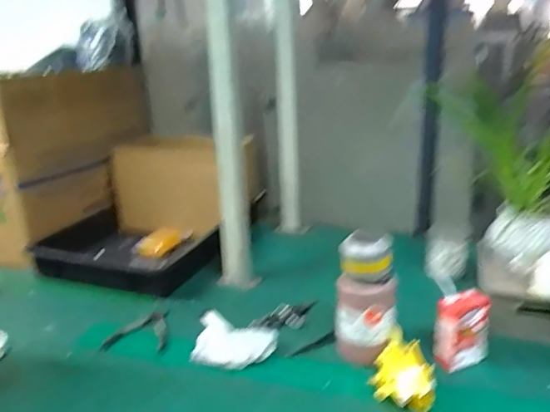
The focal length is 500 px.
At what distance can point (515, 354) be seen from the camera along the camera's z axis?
0.783 meters

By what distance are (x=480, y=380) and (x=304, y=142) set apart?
4.883 feet

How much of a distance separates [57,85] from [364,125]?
136.8cm

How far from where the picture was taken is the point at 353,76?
2.104m

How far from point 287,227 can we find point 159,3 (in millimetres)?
1446

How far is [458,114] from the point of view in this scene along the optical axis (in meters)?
2.173

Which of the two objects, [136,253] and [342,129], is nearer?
[136,253]

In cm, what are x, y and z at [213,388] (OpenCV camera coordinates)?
(-9.2, 27.3, 74.2)

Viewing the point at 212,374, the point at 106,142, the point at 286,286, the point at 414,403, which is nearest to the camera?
the point at 414,403

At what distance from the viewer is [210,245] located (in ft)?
3.644

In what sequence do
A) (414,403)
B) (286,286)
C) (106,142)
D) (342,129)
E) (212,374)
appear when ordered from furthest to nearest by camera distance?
(342,129) → (106,142) → (286,286) → (212,374) → (414,403)

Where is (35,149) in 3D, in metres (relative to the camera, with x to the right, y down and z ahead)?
(-0.518, -0.121, 1.072)

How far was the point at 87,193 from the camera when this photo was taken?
4.009ft

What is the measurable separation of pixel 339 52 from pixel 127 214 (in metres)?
1.175

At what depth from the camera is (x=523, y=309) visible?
0.817m

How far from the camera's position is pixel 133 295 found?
976 mm

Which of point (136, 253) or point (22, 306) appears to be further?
point (136, 253)

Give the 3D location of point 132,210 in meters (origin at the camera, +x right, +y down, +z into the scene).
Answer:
(-0.378, 0.012, 1.317)

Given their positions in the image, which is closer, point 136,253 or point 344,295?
point 344,295

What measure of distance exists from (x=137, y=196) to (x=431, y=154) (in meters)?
0.773

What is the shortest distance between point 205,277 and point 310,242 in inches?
11.53

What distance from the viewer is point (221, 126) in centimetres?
96.2

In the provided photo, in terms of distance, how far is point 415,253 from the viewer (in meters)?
1.084
